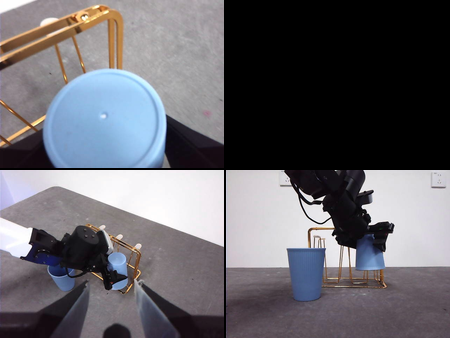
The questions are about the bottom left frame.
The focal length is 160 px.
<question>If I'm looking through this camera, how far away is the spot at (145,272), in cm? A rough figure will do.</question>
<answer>About 64 cm</answer>
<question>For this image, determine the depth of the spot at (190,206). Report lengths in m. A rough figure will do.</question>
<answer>About 0.74 m</answer>
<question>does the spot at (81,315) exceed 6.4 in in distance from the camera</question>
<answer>No</answer>
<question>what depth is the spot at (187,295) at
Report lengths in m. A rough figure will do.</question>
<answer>About 0.58 m</answer>
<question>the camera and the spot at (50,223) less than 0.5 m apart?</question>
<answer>No</answer>
